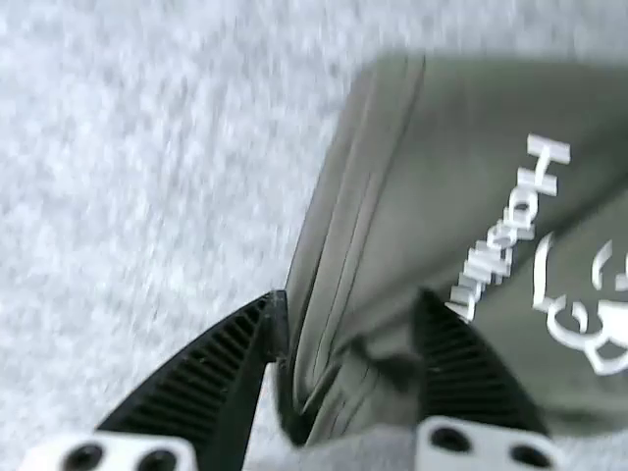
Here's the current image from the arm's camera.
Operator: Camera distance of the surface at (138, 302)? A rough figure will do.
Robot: 22cm
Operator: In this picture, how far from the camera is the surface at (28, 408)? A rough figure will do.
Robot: 25cm
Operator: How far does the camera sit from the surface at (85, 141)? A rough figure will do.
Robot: 18cm
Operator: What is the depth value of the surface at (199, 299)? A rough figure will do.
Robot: 22cm
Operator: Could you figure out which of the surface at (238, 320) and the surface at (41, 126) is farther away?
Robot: the surface at (41, 126)
